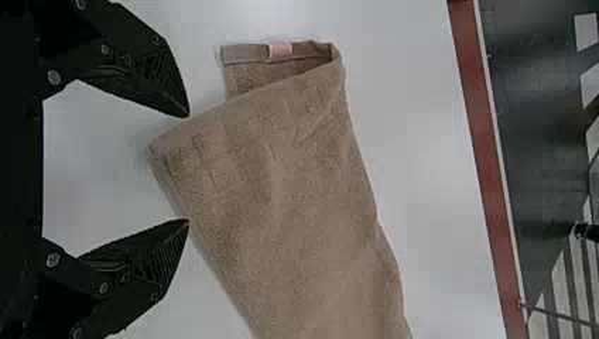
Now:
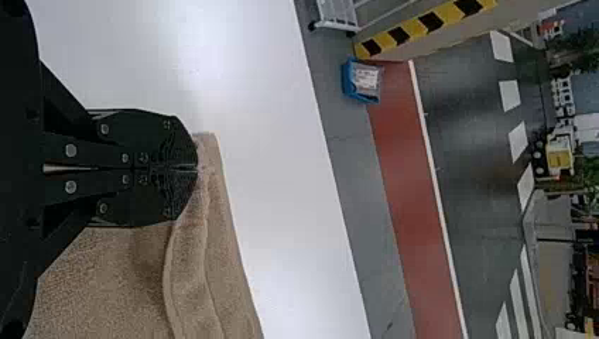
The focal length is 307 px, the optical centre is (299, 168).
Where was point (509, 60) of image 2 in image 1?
out of view
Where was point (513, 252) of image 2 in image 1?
[575, 205]
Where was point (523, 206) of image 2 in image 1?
[590, 157]
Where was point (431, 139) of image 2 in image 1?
[494, 83]
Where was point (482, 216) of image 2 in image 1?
[544, 165]
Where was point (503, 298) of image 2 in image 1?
[561, 248]
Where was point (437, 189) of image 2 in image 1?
[497, 136]
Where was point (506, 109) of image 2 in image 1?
[580, 48]
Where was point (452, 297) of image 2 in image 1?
[508, 242]
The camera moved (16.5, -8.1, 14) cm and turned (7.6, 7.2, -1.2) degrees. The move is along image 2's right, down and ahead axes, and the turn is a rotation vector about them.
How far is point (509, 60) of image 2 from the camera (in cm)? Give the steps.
Same point in image 1: out of view, so can't triangulate
Depth ≈ 630.8 cm
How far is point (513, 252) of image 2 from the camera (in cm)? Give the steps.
Same point in image 1: (575, 205)
Lens distortion: small
Without the rotation = (575, 205) rotated by (-7.6, -7.2, 1.2) degrees = (516, 247)
Shift in y = 247 − 252 = -5 px, too small to triangulate
Depth ≈ 465.3 cm
